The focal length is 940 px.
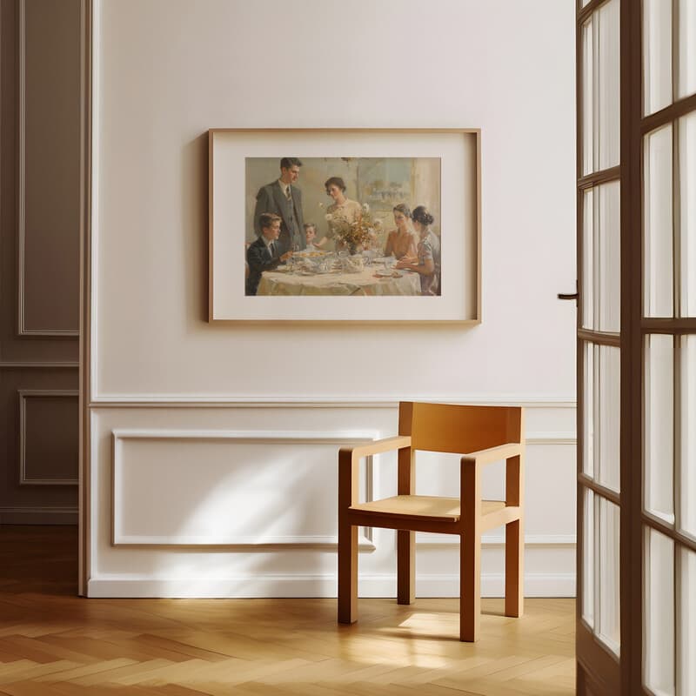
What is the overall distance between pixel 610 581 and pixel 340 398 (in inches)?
64.8

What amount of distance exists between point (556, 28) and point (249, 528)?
2.27 meters

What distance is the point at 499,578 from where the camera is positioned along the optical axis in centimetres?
363

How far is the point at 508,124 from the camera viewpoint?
12.0 ft

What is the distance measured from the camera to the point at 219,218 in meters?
3.63

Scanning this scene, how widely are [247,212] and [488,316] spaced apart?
1.02 meters

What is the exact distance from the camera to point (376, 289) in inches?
144

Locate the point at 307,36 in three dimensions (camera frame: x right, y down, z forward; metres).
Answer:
(-0.16, -1.20, 3.63)

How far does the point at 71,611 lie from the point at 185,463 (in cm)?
67

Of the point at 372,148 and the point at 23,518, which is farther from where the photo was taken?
the point at 23,518

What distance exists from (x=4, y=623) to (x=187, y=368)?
1111 millimetres

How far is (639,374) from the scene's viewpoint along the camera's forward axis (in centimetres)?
189

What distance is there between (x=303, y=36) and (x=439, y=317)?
3.96 feet

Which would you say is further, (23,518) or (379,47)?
(23,518)

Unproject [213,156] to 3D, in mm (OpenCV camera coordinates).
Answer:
(-516, -736, 3609)

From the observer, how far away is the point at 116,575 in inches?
143

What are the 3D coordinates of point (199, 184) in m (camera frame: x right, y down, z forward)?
(-0.58, -0.63, 3.65)

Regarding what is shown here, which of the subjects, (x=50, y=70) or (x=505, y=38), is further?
(x=50, y=70)

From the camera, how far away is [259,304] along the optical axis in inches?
143

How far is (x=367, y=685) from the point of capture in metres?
2.63

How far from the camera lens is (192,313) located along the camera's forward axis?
3.65 meters
